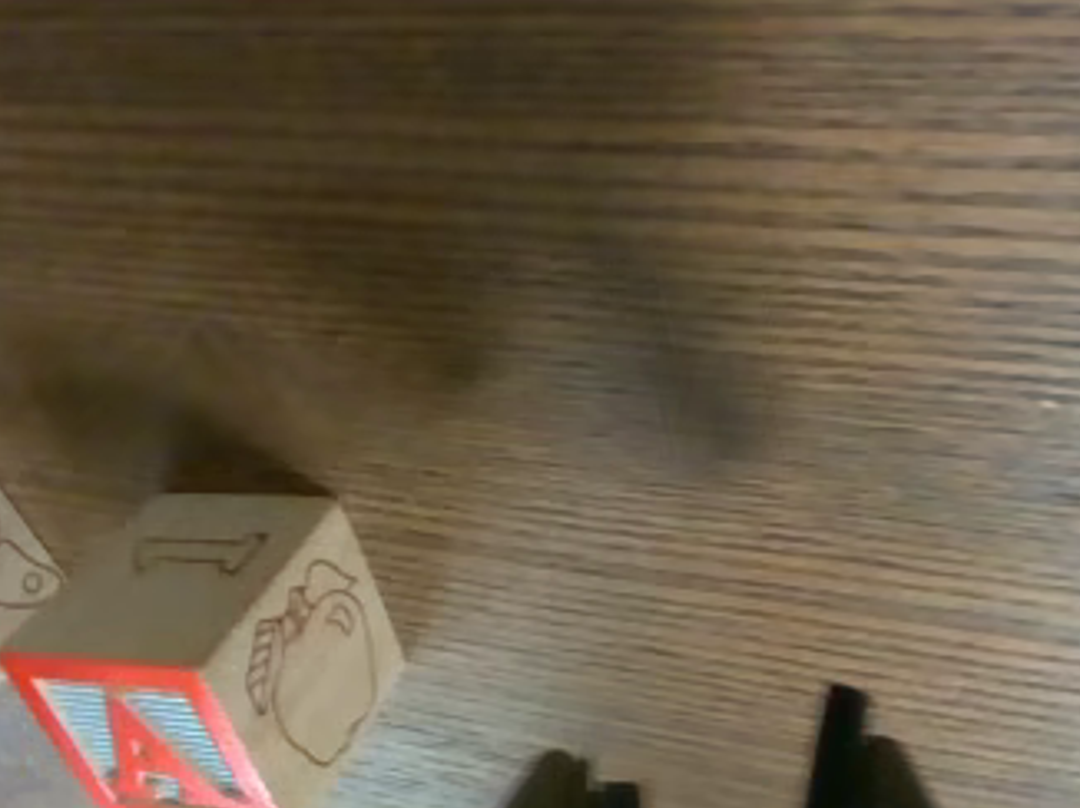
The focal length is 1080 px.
Ignore everything else; how wide is the block located at (203, 667)?
1) 11.0 cm 2) 2.8 cm 3) 4.5 cm 4) 7.0 cm

3

What is the distance between the camera and the block located at (203, 667)?
1) 5.8 cm 2) 11.4 cm

2

